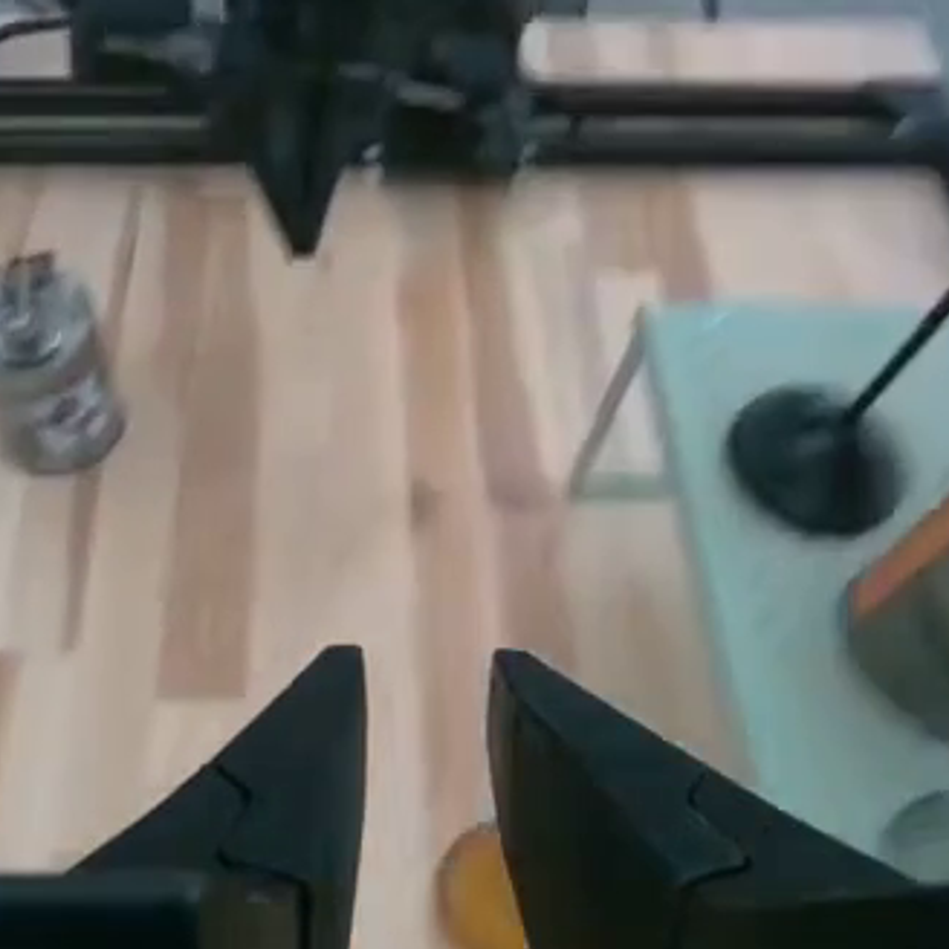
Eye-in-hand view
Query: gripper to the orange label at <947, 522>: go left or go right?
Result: Right.
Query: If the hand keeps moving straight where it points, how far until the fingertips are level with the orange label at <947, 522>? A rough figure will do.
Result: 17 centimeters.
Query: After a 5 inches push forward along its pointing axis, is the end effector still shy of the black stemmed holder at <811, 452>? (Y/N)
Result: Y.
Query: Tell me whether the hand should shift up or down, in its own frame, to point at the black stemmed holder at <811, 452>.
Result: Down.
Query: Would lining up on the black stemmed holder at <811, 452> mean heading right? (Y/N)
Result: Y.
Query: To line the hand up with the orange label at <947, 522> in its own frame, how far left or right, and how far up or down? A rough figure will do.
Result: Right by 18 centimeters, down by 4 centimeters.
